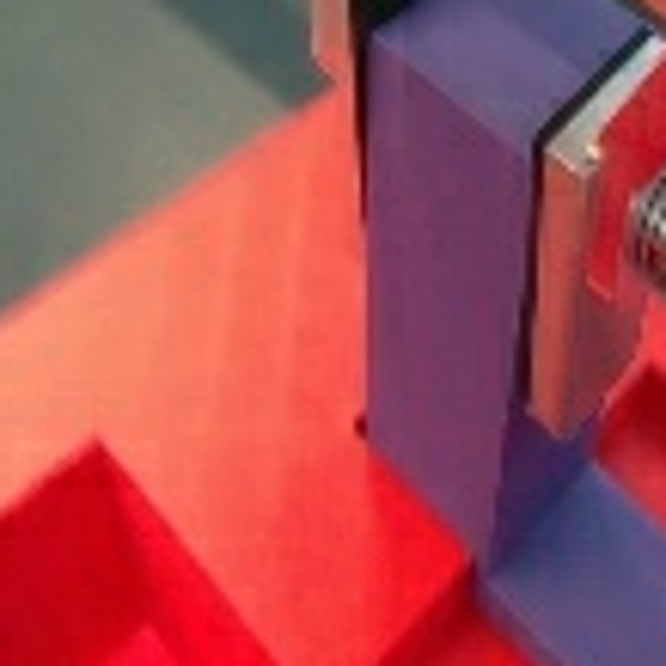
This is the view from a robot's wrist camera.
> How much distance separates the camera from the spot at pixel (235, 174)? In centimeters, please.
Maybe 22 cm.
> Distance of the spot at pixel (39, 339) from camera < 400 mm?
Yep.
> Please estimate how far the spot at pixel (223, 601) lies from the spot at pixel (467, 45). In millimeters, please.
roughly 77 mm
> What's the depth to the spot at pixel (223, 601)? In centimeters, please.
I'd say 16 cm.
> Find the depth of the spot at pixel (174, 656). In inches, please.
That's 8 in.
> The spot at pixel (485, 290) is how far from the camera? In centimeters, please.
I'd say 13 cm.
